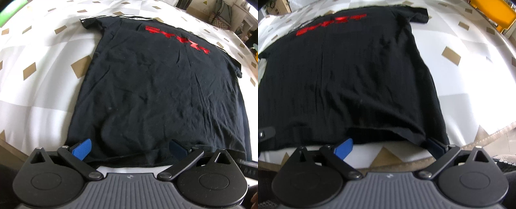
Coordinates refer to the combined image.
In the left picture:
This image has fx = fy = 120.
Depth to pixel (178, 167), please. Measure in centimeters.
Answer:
about 6.7 centimeters
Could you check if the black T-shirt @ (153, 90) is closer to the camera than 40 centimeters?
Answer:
yes
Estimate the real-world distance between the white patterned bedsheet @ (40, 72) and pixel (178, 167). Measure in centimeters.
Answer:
about 29.9 centimeters
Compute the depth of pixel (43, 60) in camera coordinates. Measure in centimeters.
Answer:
about 22.6 centimeters
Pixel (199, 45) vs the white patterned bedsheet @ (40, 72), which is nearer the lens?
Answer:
the white patterned bedsheet @ (40, 72)
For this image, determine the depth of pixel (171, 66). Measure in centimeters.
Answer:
about 23.4 centimeters
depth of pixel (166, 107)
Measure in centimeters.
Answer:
about 19.3 centimeters
